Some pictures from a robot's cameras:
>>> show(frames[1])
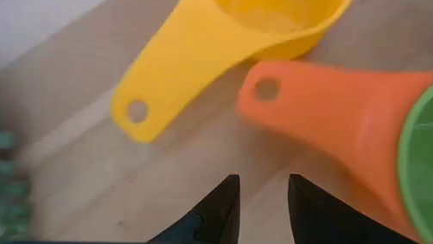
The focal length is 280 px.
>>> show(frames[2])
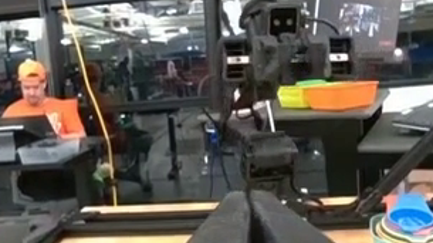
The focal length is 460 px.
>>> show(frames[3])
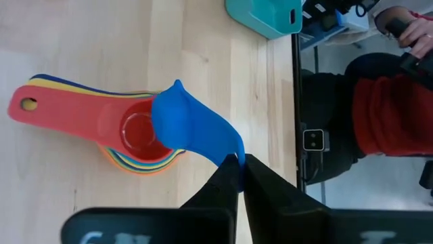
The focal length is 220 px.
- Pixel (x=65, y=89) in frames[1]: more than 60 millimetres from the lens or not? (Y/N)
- Y
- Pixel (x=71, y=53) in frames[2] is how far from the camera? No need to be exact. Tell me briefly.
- It's roughly 3543 millimetres from the lens.
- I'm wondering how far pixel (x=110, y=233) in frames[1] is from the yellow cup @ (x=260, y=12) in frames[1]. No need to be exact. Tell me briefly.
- Just about 147 millimetres.
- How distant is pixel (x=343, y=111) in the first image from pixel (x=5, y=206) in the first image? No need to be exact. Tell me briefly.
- I get 159 millimetres.
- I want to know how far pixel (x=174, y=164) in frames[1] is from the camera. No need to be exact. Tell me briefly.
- Somewhere near 150 millimetres.
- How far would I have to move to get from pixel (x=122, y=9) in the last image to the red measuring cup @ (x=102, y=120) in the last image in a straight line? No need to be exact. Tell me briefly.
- Roughly 165 millimetres.
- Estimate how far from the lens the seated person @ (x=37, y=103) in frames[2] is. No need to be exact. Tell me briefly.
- Depth: 3008 millimetres.
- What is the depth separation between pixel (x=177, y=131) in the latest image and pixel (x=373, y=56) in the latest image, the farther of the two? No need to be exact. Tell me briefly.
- Depth difference is 732 millimetres.
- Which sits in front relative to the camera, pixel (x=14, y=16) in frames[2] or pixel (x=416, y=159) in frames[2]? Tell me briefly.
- Pixel (x=416, y=159) in frames[2] is closest.
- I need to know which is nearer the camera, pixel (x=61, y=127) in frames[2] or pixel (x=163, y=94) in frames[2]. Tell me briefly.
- Pixel (x=61, y=127) in frames[2] is the nearer one.
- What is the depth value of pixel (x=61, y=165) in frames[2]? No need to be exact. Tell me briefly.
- 2010 millimetres or so.
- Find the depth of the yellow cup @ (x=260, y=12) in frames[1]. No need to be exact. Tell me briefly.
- 167 millimetres or so.
